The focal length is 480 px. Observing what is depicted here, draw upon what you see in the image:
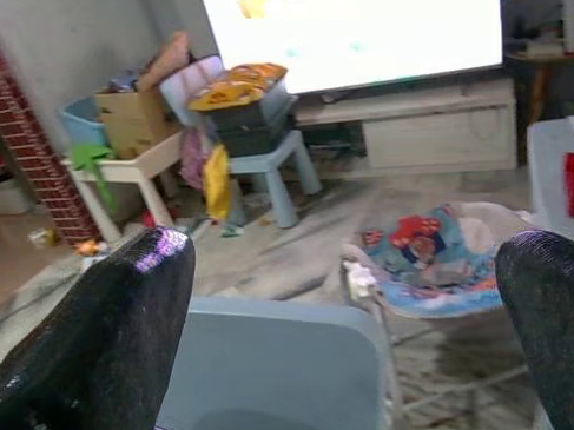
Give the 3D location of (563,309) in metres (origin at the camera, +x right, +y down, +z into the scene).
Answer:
(0.045, 0.015, 0.076)

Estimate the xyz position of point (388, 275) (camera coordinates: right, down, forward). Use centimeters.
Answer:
(25.3, 15.1, 118.3)

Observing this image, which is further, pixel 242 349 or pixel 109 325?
pixel 242 349

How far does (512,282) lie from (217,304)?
0.391 m

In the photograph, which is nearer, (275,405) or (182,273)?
(182,273)

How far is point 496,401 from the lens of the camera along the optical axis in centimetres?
98.6

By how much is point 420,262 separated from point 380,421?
831 millimetres

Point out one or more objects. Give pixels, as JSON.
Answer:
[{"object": "bright TV screen", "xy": [342, 10]}]

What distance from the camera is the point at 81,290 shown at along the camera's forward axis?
72 mm

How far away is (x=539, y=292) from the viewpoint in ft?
0.276

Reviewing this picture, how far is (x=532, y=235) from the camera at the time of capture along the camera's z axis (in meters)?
0.095

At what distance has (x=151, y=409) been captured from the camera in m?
0.079

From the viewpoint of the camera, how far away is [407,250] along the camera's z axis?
1.248 metres

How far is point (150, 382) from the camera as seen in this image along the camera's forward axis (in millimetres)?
76

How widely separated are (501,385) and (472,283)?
22.9 cm

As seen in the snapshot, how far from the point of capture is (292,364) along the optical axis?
441 millimetres

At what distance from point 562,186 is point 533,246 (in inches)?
33.10

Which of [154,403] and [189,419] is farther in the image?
[189,419]
